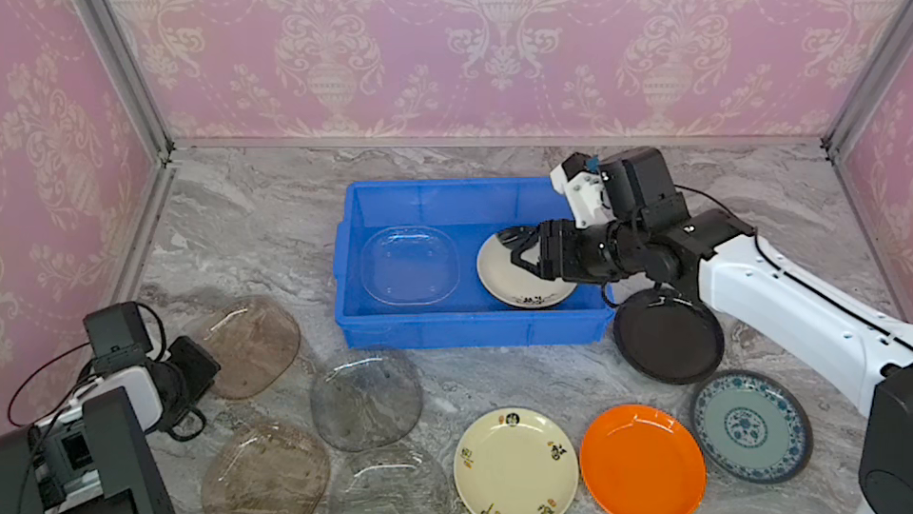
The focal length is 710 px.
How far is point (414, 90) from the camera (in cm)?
119.0
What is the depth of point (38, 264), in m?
0.937
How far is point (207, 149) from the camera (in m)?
1.253
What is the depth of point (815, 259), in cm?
108.2
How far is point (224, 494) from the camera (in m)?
0.857
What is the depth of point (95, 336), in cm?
74.1
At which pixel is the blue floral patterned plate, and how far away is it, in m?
(750, 425), 0.907 m
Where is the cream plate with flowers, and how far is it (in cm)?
(515, 470), 86.6 cm
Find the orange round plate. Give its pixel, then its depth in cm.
(643, 468), 86.2 cm
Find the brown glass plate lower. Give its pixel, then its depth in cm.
(262, 484), 87.0 cm
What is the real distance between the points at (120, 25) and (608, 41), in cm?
75.6
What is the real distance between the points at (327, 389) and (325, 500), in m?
0.146
